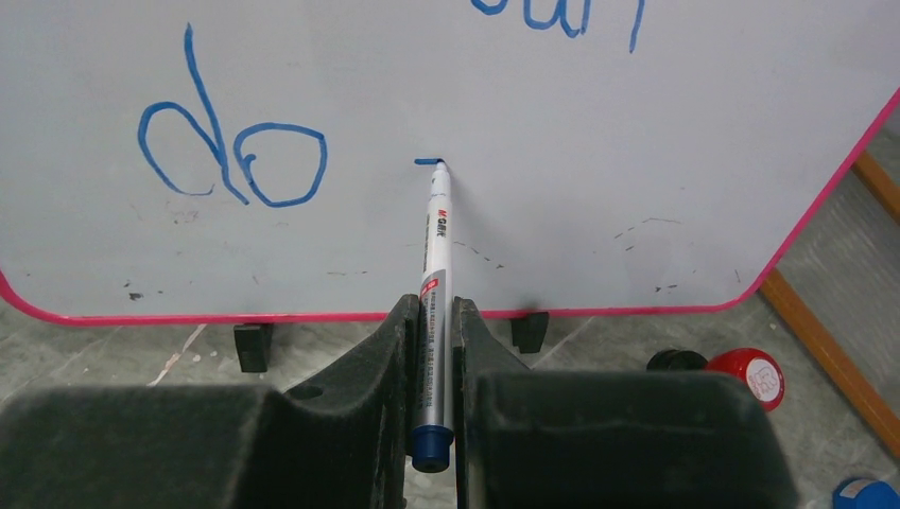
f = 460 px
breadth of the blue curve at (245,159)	4 centimeters
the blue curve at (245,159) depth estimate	19 centimeters
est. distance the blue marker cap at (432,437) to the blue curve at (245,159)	14 centimeters
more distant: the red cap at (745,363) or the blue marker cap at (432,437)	the red cap
